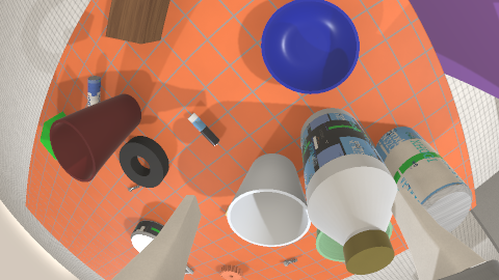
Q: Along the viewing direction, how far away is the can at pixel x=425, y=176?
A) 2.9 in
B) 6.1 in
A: B)
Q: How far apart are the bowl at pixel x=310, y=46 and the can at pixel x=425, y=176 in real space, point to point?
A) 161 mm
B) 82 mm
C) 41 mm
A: A)
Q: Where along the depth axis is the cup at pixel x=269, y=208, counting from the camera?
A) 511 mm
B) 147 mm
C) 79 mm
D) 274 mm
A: D)
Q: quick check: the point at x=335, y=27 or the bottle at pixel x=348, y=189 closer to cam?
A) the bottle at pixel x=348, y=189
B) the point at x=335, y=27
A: A)
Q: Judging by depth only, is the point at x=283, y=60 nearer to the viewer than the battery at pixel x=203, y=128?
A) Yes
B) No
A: A)
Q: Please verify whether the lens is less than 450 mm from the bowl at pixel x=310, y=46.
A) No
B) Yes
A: B)
